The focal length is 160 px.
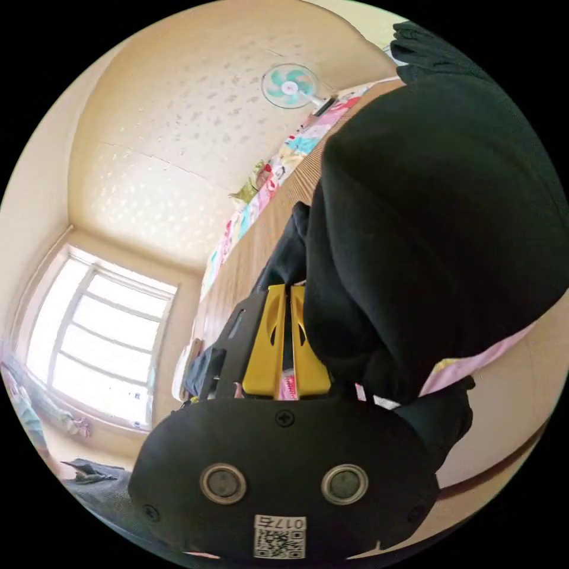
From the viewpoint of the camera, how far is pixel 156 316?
1862 millimetres

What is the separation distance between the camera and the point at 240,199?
1.34 m

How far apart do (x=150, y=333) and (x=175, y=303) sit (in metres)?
0.54

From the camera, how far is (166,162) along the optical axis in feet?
3.55

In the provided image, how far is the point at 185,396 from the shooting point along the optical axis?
800 millimetres

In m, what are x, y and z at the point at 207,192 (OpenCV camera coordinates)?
(-0.822, -1.031, 1.447)

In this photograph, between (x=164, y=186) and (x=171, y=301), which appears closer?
(x=164, y=186)

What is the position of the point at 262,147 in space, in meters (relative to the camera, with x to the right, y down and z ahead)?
(-0.213, -1.321, 1.188)

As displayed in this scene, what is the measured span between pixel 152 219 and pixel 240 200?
4.035ft

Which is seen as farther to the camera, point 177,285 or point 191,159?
point 177,285

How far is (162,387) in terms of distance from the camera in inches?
51.87

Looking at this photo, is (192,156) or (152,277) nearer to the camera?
(192,156)

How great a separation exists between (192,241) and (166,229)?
15.14 inches

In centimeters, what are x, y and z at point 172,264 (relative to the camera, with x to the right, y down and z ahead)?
(-168.5, -38.7, 212.3)

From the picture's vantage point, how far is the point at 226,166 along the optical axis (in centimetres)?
128.1

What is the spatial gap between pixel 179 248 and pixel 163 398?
73.41 inches

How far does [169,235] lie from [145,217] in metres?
0.40

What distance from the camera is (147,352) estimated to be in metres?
1.53

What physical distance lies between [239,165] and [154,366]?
7.619 ft

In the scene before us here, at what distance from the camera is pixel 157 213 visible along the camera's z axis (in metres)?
1.48

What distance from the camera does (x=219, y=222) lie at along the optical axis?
1.75 m
